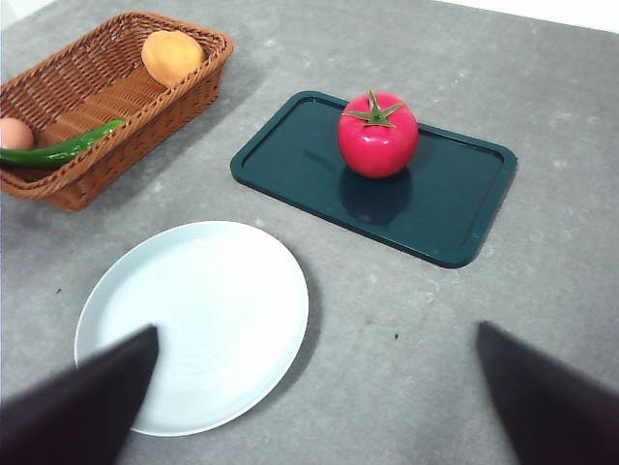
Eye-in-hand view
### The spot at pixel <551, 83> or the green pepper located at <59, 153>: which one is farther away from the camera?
The spot at pixel <551, 83> sits farther back.

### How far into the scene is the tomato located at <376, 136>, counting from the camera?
Its depth is about 39.6 centimetres.

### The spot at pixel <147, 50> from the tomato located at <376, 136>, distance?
I'd say 29.9 centimetres.

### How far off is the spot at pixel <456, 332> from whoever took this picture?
The camera is 34.3 centimetres from the spot at pixel <456, 332>.

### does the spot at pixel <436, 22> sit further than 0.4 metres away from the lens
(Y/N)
Y

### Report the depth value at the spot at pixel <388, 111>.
40.3 centimetres or so.

